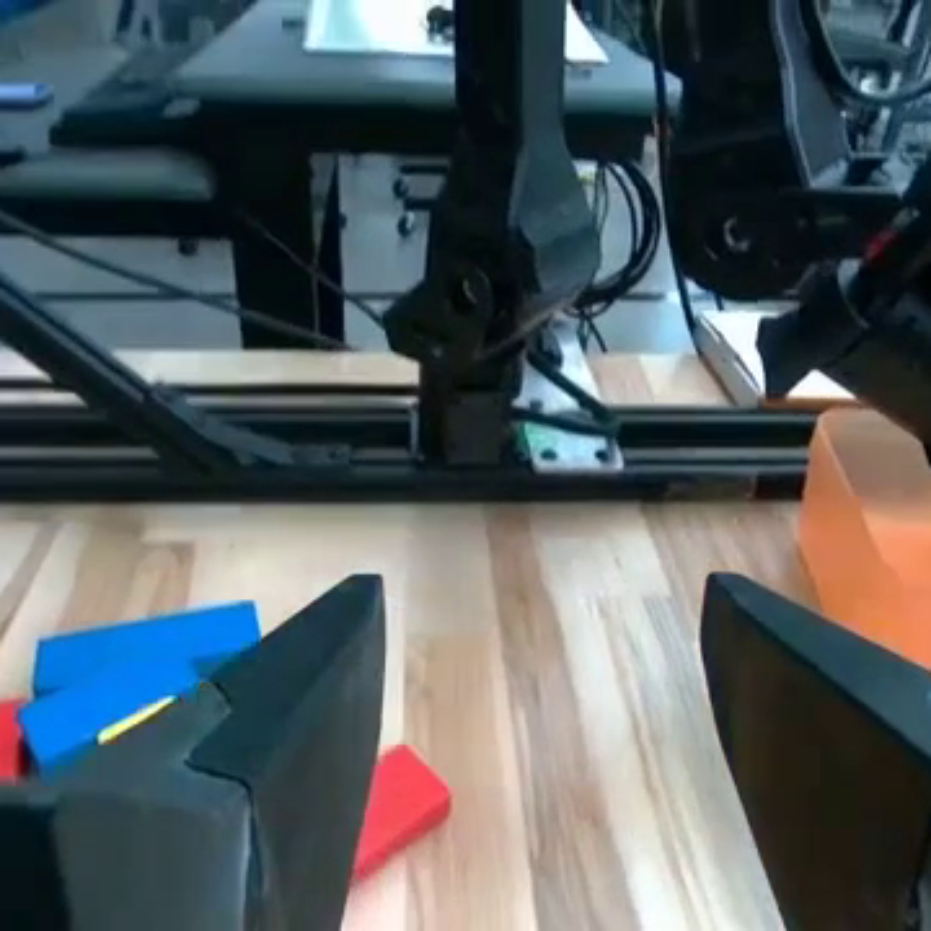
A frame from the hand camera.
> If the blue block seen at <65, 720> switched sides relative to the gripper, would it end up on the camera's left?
No.
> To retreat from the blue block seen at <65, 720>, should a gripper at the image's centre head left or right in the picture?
Right.
